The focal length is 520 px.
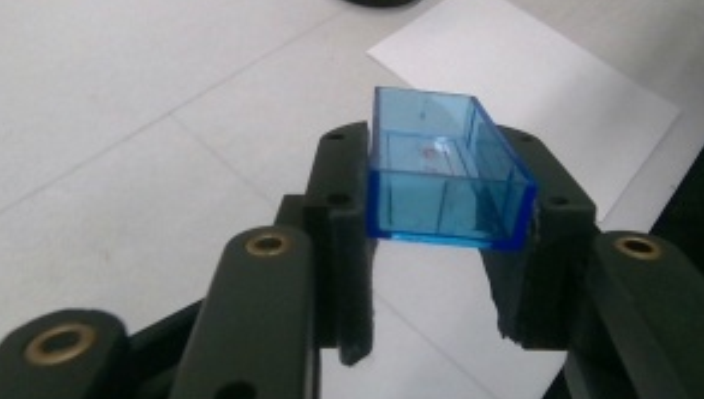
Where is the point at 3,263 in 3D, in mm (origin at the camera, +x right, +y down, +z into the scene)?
(-127, 24, 199)

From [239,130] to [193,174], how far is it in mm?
31

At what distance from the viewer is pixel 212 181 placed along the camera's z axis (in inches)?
8.99

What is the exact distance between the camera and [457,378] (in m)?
0.190

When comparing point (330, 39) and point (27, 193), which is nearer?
point (27, 193)

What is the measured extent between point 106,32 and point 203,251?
136 millimetres

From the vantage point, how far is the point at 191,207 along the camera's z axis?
22.0cm

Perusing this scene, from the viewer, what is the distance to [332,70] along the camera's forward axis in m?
0.273

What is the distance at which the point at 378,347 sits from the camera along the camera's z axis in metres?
0.194

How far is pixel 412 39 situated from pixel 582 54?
0.104 metres

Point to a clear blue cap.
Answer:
[445, 171]

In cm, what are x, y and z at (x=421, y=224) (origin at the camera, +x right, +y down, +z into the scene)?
(1.2, 0.4, 8.8)

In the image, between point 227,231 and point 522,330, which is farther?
point 227,231

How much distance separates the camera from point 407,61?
28.3 centimetres

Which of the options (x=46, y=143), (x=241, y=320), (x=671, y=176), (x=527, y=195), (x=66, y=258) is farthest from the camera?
(x=671, y=176)

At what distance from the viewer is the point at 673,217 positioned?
25.5cm

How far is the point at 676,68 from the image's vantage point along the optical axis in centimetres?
30.6

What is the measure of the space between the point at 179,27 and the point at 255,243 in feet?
0.766
